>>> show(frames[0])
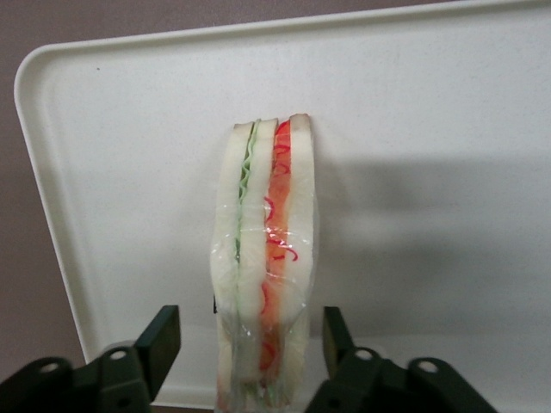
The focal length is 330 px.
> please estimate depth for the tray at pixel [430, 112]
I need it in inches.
7.3
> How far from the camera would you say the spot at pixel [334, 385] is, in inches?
3.5
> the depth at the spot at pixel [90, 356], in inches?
10.4
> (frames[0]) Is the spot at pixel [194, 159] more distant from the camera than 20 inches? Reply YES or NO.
NO
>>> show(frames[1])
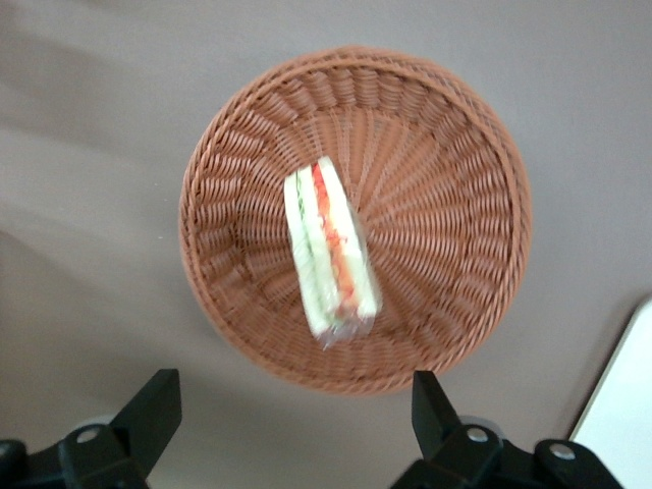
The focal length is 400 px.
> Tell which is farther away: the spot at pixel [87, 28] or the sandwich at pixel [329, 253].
spot at pixel [87, 28]
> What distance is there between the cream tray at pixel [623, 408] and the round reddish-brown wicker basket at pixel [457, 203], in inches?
11.0
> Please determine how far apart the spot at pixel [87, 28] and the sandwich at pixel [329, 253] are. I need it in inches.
12.1
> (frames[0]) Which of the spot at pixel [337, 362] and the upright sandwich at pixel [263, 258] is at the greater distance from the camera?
upright sandwich at pixel [263, 258]
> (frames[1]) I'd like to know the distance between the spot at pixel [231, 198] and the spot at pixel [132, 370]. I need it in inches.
8.8
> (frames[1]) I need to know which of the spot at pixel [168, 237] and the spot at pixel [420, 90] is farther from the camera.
spot at pixel [168, 237]
